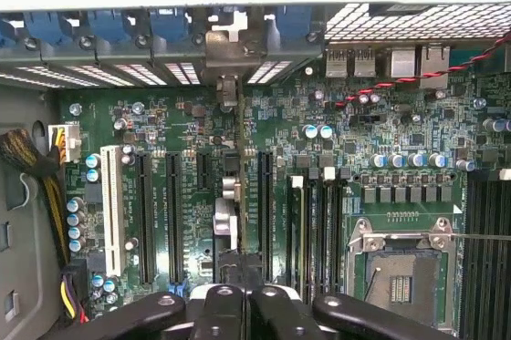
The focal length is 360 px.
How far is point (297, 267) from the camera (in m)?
0.247
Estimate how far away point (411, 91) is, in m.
0.240
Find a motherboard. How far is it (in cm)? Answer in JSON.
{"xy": [349, 192], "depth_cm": 24.5}
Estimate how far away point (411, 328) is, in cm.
8.8
